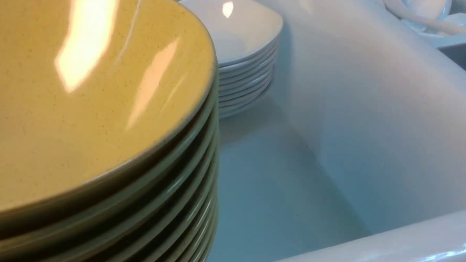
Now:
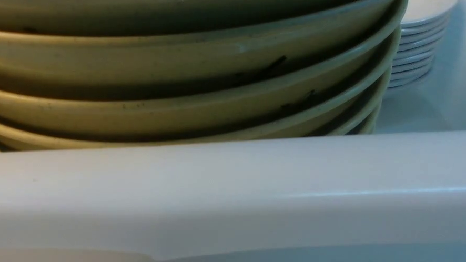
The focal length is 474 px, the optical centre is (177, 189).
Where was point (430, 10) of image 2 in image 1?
[262, 33]
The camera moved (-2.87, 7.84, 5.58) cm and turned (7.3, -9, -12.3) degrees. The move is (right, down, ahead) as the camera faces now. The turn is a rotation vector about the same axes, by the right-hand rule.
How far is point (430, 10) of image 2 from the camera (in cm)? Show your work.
In image 1: (262, 33)
Lens distortion: small
Without the rotation = (262, 33) rotated by (-7.3, 9, 12.3) degrees = (363, 121)
Disparity in y = 121 - 10 = 111 px
Pixels from centre = 121 - 189 = -68 px
Depth = (focal length · move down - pixels from centre · move ahead) / disparity = (474 · 7.84 - (-68) · 5.58) / 111 = (3716.16 - (-379.44)) / 111 = 4095.6 / 111 = 36.9 cm
